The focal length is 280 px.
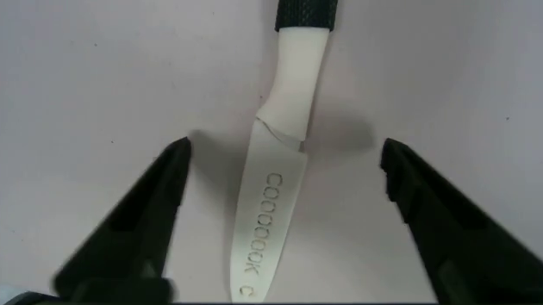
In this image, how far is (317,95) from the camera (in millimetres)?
122

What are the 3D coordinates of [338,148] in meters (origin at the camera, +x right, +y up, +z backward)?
(0.031, 0.002, -0.131)

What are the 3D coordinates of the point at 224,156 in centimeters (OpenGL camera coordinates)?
(-2.3, -0.2, -13.4)

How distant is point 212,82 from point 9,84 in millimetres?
90

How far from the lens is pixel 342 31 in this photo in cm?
11.4

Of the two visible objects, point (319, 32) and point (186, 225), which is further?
point (186, 225)

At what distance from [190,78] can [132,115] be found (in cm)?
3.3

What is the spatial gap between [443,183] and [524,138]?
73mm

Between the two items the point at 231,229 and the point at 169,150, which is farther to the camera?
the point at 231,229

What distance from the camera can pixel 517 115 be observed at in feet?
0.41

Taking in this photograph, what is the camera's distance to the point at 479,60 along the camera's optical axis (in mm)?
117

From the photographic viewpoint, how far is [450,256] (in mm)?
78

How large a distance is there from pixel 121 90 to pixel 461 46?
0.474 feet

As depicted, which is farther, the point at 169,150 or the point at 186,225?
the point at 186,225

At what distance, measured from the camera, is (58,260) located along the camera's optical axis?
15.7cm

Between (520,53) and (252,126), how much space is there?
0.374ft

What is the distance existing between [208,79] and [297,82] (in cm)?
3.9

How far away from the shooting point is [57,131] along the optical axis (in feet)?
0.42

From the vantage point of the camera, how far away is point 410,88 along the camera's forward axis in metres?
0.12

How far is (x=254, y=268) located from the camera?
0.15m

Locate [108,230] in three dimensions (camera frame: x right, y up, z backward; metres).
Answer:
(-0.042, -0.020, -0.072)
